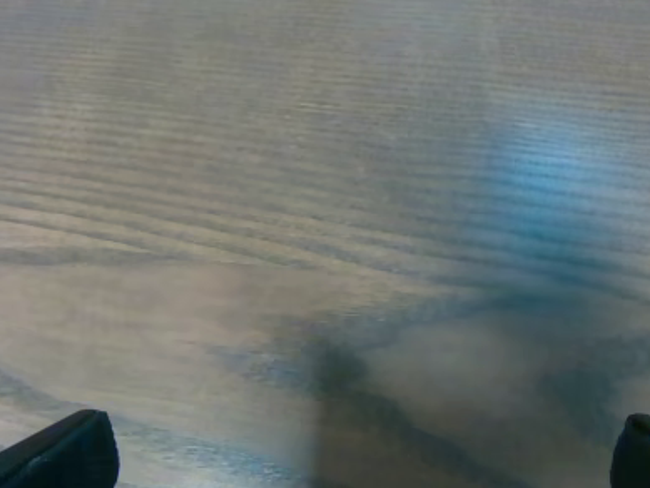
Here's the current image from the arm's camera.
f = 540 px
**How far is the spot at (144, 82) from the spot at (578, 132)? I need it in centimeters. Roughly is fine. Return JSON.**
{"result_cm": 20}

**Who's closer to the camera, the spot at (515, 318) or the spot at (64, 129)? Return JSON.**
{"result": "spot at (515, 318)"}

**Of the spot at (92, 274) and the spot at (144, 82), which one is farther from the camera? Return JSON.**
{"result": "spot at (144, 82)"}

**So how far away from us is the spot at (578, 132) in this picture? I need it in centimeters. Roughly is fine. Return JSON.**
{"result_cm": 23}

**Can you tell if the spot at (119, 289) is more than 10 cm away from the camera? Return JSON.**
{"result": true}

